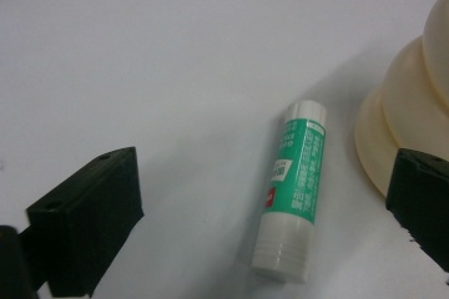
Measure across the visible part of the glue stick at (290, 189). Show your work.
Actual size ≈ 2.2 cm
Edges: (271, 186), (316, 194)
Apparent size = √((316 − 271)² + (194 − 186)²) = 46 px
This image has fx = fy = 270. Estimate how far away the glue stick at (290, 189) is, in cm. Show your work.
Depth = focal length × actual size / apparent size = 270 × 2.2 / 46 = 12.9 cm
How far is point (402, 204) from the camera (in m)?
0.09
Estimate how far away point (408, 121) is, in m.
0.12
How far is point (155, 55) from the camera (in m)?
0.20
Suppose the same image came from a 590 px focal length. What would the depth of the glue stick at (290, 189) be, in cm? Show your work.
Depth = focal length × actual size / apparent size = 590 × 2.2 / 46 = 28.2 cm
